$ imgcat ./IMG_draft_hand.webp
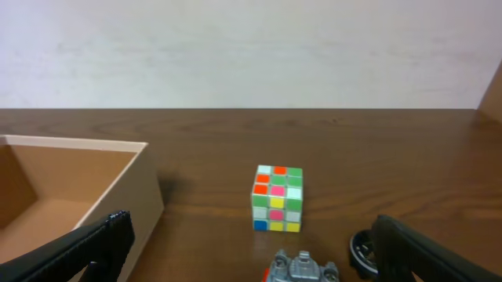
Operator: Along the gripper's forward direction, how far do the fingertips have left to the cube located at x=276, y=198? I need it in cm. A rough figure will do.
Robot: Along the tool axis, the cube located at x=276, y=198 sits beyond the tool tip by 15cm.
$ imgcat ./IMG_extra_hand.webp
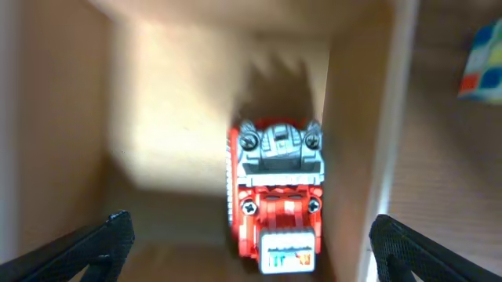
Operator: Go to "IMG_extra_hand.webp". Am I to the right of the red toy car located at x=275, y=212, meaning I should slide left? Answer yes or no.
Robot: No.
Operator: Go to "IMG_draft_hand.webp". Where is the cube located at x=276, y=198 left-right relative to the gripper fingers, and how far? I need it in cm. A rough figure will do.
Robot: Measured sideways from the fingers, the position of the cube located at x=276, y=198 is 3cm to the right.
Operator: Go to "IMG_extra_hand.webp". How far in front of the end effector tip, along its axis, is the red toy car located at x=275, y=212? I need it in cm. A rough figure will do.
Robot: The along-axis distance from the fingertips to the red toy car located at x=275, y=212 works out to 5cm.
